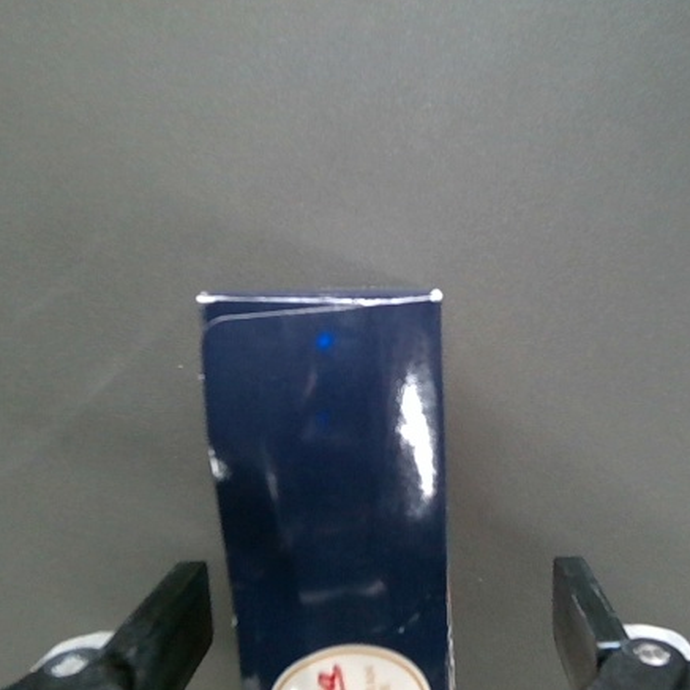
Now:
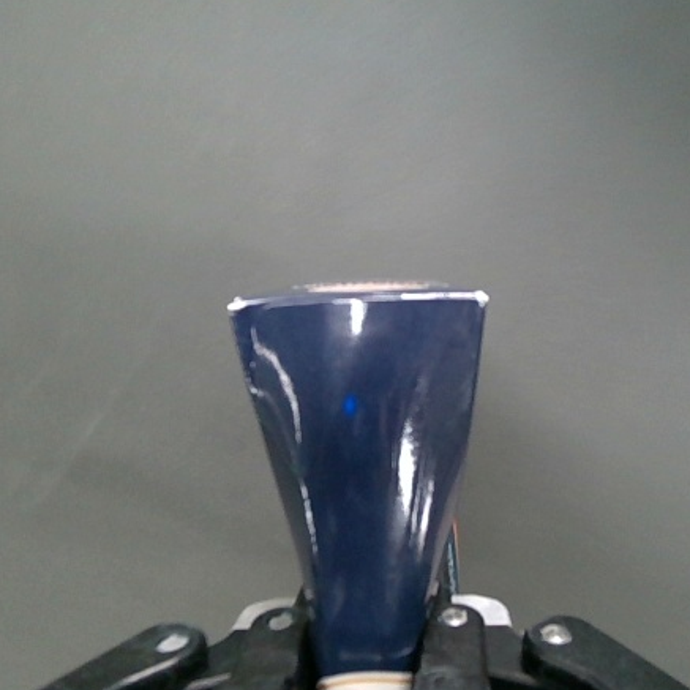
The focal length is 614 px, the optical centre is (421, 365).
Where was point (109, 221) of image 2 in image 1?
[195, 96]
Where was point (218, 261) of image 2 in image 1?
[335, 181]
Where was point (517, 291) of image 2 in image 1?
out of view
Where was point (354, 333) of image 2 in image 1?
moved
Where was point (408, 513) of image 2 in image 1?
moved
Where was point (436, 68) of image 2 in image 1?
out of view
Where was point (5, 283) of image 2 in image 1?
[31, 154]
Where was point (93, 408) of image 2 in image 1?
[119, 351]
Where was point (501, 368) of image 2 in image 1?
[684, 401]
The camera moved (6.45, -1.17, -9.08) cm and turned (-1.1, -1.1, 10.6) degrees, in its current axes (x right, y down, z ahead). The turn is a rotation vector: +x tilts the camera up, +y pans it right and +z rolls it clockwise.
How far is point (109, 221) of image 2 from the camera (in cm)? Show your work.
Match in image 1: (195, 96)
Lens distortion: small
With the camera's turn undone = (195, 96) rotated by (1.1, 1.1, -10.6) degrees = (160, 129)
Shift in y = 129 - 221 = -92 px
Pixels from centre = 129 - 365 = -236 px
Depth = (focal length * move down - pixels from centre * move ahead) / shift = (614 * (-1.17) - (-236) * (-9.08)) / (-92) = (-718.38 - 2142.88) / (-92) = -2861.26 / (-92) = 31.1 cm
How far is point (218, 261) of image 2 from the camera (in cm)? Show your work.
Match in image 1: (335, 181)
Lens distortion: small
With the camera's turn undone = (335, 181) rotated by (1.1, 1.1, -10.6) degrees = (313, 187)
Shift in x = 313 - 218 = 95 px
Pixels from centre = 313 - 421 = -108 px
Depth = (focal length * move right - pixels from centre * move ahead) / shift = (614 * 6.45 - (-108) * (-9.08)) / 95 = (3960.3 - 980.64) / 95 = 2979.66 / 95 = 31.4 cm
